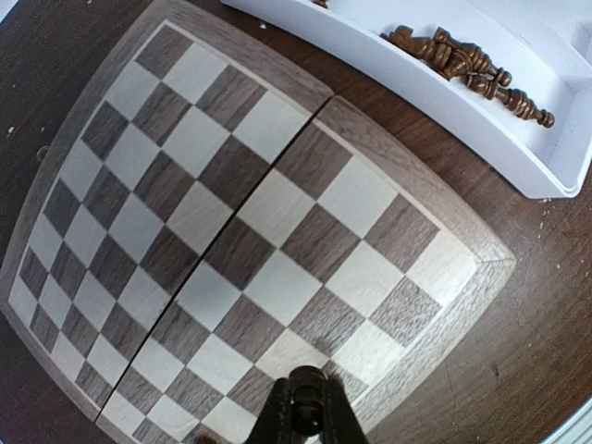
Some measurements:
The distance between the lens and the point at (523, 34) is 159 millimetres.
Going straight from the point at (523, 34) to the point at (228, 288) covers 267 millimetres.
From the lens, the point at (410, 165) is about 153 millimetres away.
In camera coordinates, the point at (80, 201) has a depth of 165 millimetres.
The point at (95, 376) and the point at (178, 179) sit about 153 millimetres from each other.
The point at (189, 241) is at a depth of 161 millimetres.
